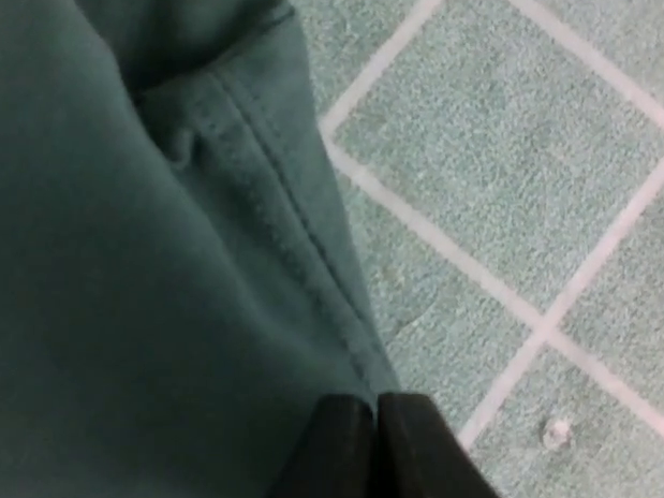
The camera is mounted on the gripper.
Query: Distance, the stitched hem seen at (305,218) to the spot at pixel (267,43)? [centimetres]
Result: 3 centimeters
